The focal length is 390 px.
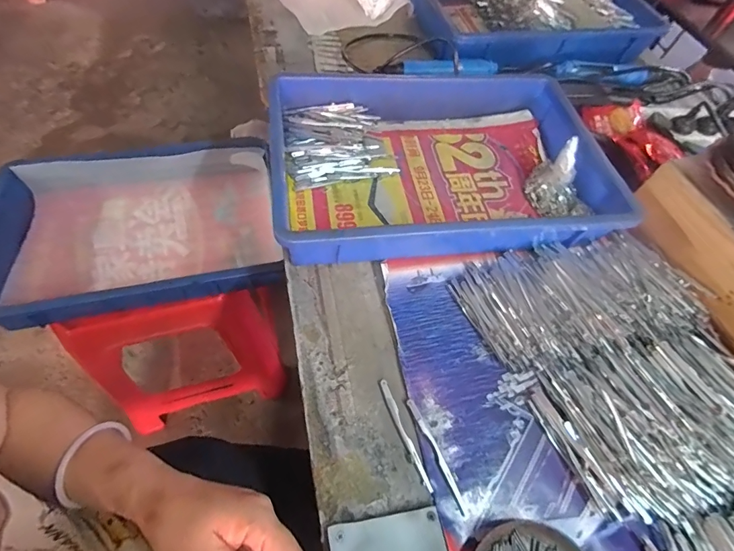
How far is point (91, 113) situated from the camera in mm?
1482

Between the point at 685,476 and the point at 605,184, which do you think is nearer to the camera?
the point at 685,476

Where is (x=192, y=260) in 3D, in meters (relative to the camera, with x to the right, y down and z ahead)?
(-0.292, -0.027, 0.649)

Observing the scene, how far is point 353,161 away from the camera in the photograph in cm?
54.0

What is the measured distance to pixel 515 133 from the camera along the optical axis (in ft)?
2.051

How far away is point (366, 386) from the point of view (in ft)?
1.339

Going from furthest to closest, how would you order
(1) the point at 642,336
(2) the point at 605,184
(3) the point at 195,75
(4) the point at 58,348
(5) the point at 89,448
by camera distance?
(3) the point at 195,75
(4) the point at 58,348
(2) the point at 605,184
(1) the point at 642,336
(5) the point at 89,448

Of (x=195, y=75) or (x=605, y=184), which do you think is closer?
(x=605, y=184)

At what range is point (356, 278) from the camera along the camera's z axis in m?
0.470

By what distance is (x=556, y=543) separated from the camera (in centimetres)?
34.7

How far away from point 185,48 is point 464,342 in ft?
6.778

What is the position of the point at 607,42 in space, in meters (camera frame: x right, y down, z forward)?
(0.452, -0.439, 0.733)

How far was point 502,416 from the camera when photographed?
1.347 ft

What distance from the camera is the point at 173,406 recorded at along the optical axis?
34.17 inches

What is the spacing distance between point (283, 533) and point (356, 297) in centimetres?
23.8

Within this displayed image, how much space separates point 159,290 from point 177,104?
4.628 ft

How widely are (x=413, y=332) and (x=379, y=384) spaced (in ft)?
0.234

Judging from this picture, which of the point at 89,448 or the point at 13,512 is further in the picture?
the point at 89,448

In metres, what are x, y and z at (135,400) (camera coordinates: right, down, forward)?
(-0.482, 0.258, 0.821)

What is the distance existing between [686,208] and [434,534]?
0.463m

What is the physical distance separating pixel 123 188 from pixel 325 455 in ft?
2.007

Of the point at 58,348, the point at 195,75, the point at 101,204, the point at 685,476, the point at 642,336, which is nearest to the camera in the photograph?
the point at 685,476

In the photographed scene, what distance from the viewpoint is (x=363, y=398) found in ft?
1.318
